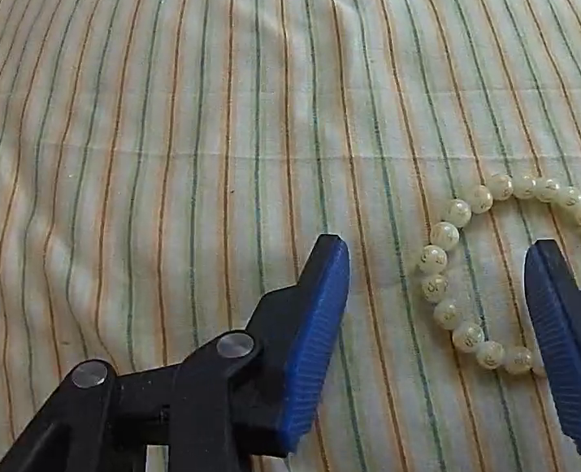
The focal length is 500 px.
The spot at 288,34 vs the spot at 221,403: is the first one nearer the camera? no
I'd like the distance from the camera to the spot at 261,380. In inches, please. approx. 3.2 inches
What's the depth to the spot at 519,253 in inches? approx. 5.0 inches
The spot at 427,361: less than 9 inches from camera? yes
